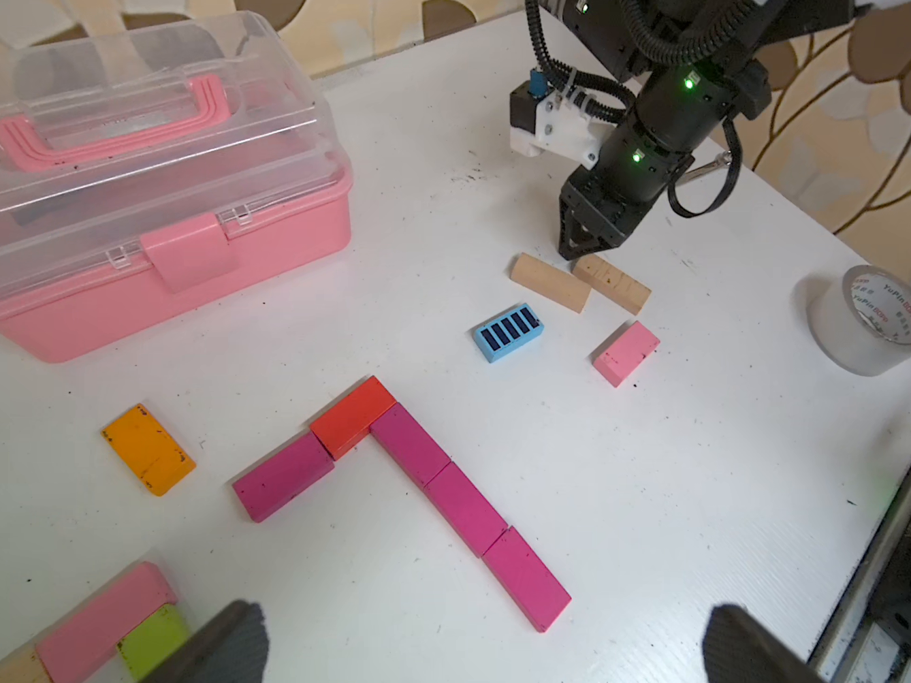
When the magenta block at (283, 478) and the tape roll are compared by camera distance, the farther is the tape roll.
When the lime green block at (153, 639) and the orange block at (148, 449) are compared by camera distance, the farther is the orange block.
distance from the light pink block at (104, 626) to the orange block at (148, 449) is roughly 10 centimeters
Measured across, the light pink block at (104, 626) comes to 3 centimeters.
